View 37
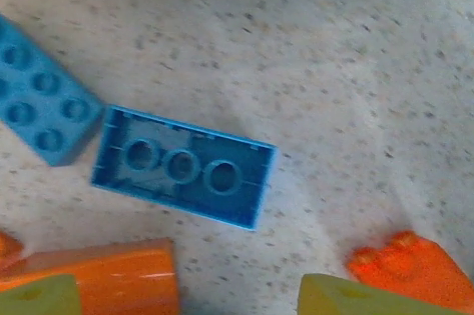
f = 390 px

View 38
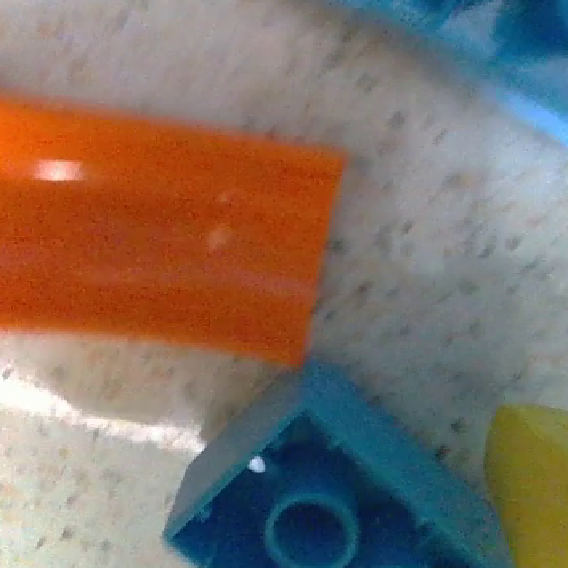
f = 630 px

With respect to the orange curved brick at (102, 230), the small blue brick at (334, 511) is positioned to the right in the frame.
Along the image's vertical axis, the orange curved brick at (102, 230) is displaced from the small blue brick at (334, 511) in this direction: up.
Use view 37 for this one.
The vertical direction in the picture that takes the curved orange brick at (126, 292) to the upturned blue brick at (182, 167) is up.
